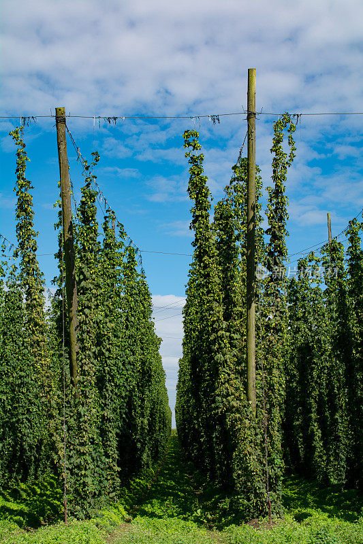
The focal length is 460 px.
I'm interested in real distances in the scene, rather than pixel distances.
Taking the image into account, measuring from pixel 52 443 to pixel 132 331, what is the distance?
9.36 m

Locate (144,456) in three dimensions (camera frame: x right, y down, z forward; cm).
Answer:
(-207, 1022, 2552)

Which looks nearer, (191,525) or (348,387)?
(191,525)

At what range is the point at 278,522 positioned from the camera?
11.9 metres

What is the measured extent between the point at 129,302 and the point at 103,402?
6391mm

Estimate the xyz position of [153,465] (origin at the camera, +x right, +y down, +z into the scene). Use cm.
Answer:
(-198, 1371, 3266)

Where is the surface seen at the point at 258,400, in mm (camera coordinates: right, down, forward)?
(2196, 3663, 13172)

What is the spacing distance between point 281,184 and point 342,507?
11653mm

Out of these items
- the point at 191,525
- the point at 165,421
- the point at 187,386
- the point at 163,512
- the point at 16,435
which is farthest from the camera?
the point at 165,421

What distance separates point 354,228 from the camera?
17.9m

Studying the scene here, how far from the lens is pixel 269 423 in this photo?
523 inches

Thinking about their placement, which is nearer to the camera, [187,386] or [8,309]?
[8,309]

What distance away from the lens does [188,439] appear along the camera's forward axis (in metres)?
37.7

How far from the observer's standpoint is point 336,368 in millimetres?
21547

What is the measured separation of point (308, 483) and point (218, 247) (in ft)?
45.4

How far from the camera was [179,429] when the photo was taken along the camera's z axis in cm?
6919

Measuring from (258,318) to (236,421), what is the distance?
308cm

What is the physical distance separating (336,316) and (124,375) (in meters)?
9.36

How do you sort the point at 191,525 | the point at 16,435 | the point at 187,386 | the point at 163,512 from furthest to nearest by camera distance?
the point at 187,386
the point at 16,435
the point at 163,512
the point at 191,525

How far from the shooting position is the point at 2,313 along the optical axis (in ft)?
65.7

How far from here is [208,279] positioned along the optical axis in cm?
1603

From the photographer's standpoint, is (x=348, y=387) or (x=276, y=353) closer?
(x=276, y=353)

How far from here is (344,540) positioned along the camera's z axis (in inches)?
385
